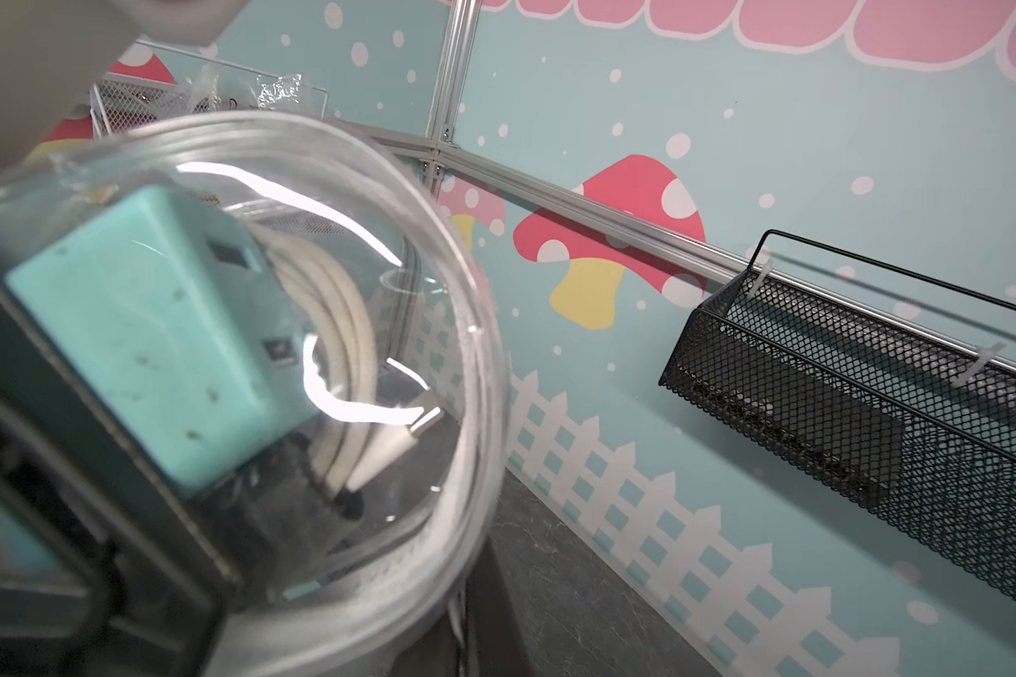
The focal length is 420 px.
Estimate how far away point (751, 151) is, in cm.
46.6
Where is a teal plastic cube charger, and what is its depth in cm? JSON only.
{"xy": [156, 299], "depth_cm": 5.8}
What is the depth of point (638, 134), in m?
0.547
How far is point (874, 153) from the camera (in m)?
0.399
